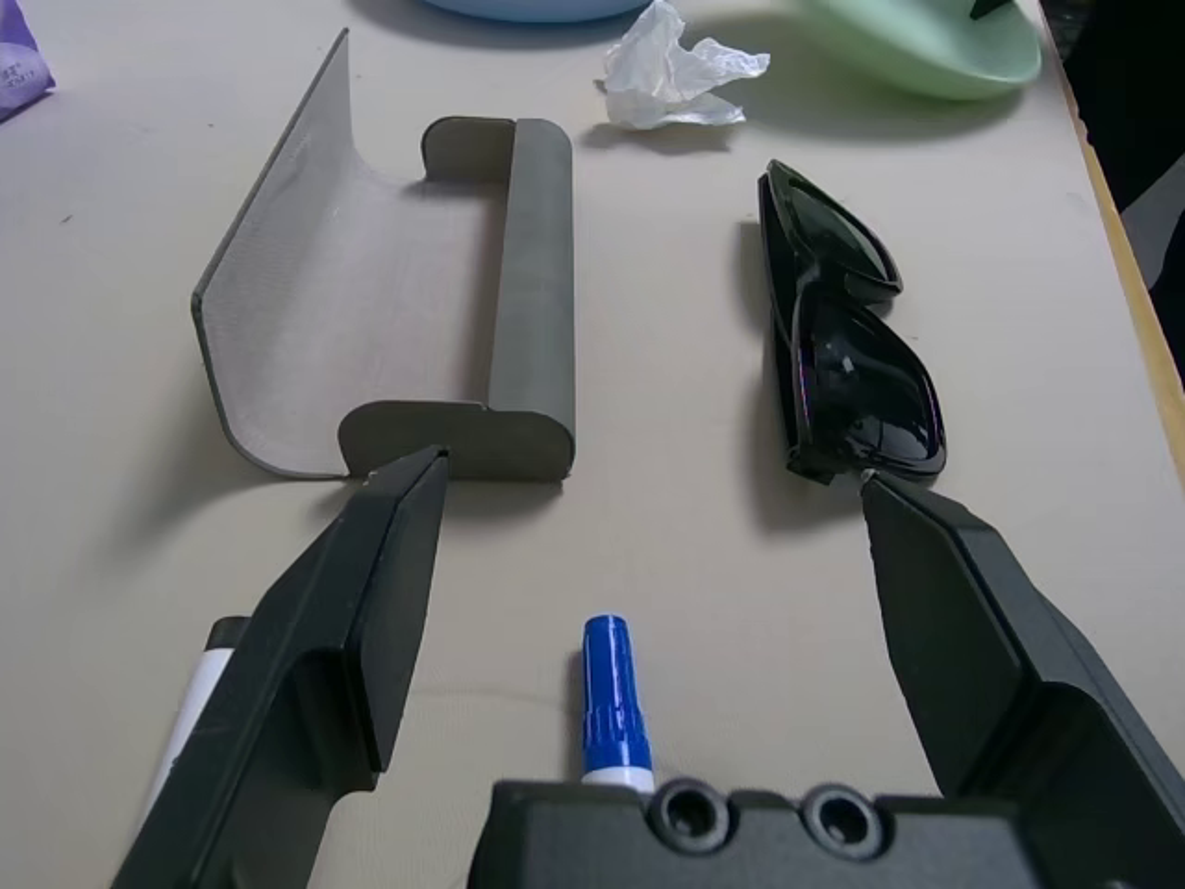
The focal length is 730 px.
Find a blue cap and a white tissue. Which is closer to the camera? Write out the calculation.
Blue cap: pixel (615, 726), depth ≈ 14.4 cm
White tissue: pixel (660, 82), depth ≈ 31.7 cm
Compare the depths: 14.4 < 31.7
Answer: blue cap
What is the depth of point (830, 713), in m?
0.159
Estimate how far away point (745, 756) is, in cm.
15.2
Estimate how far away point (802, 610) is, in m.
0.176
